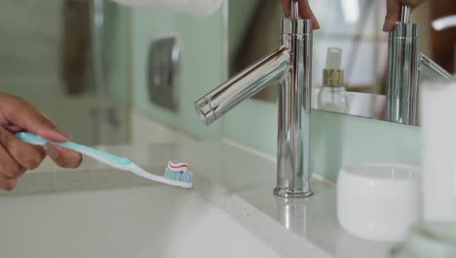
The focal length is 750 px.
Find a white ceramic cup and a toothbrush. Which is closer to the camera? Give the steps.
White ceramic cup: at (378, 200), depth ≈ 63.3 cm
Toothbrush: at (121, 163), depth ≈ 73.9 cm
Comparison: 63.3 < 73.9
Answer: white ceramic cup
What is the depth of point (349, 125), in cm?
82.1
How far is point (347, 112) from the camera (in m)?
0.811
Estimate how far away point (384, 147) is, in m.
0.768
